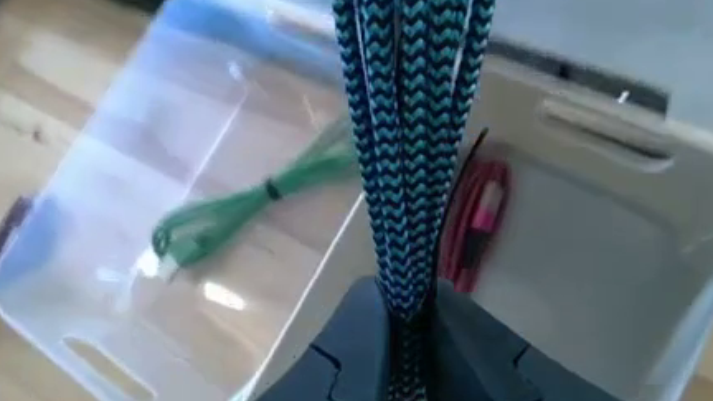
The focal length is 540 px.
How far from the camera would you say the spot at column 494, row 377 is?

around 6.5 cm

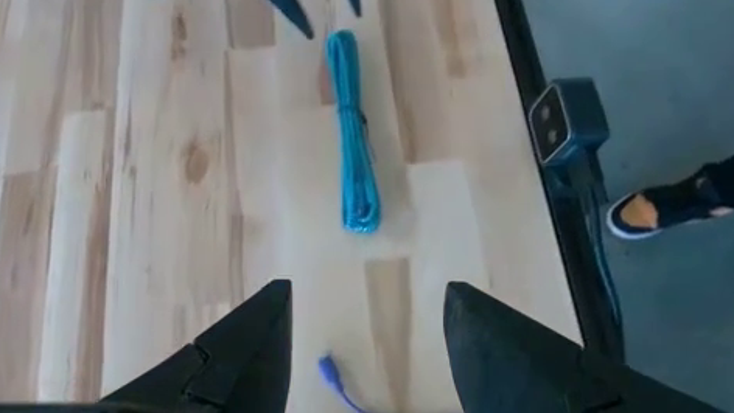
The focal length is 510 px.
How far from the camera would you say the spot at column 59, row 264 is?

around 34.4 cm

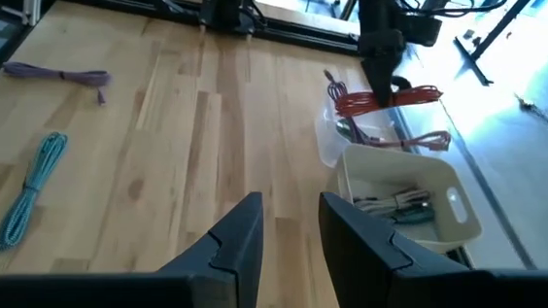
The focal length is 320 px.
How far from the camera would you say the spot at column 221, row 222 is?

around 8.0 cm

